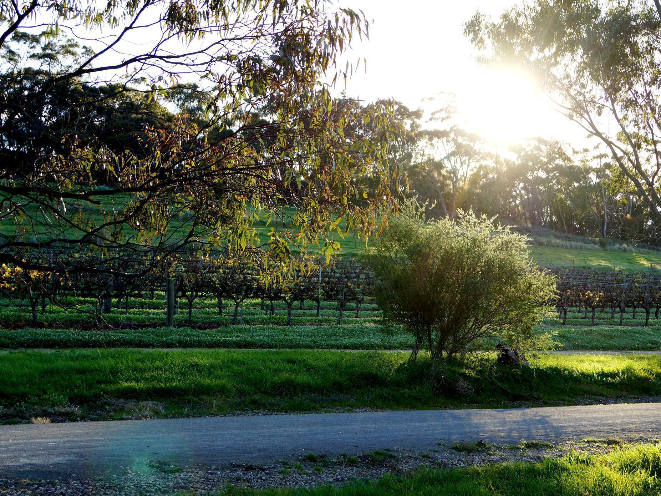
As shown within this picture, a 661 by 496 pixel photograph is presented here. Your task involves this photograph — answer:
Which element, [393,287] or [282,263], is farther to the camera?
[393,287]

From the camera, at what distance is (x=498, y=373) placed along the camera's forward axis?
10.6 meters

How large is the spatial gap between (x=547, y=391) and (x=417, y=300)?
321cm

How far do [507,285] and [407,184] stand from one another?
6290 mm

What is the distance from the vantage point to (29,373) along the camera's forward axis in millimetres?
8008

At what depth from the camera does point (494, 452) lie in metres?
6.24

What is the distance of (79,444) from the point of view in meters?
5.41

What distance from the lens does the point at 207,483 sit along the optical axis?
4730 millimetres

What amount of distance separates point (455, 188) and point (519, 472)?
1889 inches

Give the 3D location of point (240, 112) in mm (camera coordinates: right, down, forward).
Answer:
(-855, -1297, 4973)

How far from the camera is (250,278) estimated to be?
53.2 feet

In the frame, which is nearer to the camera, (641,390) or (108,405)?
(108,405)

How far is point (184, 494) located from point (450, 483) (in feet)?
7.94

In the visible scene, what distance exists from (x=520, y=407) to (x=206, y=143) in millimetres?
7642

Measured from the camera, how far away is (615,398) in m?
10.7

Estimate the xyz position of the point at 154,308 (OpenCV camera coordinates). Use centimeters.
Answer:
(-633, 216, 1869)

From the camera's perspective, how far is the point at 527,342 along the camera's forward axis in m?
10.4

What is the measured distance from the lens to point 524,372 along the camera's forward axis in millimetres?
10773

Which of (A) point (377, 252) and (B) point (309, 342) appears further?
(B) point (309, 342)

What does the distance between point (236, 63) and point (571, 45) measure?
15.7 meters

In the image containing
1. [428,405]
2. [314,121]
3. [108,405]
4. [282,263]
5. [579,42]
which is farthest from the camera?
[579,42]

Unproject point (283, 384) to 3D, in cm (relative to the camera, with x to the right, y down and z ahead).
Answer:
(-80, 229, 877)

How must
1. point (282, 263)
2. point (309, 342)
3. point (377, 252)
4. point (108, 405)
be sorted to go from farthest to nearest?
1. point (309, 342)
2. point (377, 252)
3. point (108, 405)
4. point (282, 263)
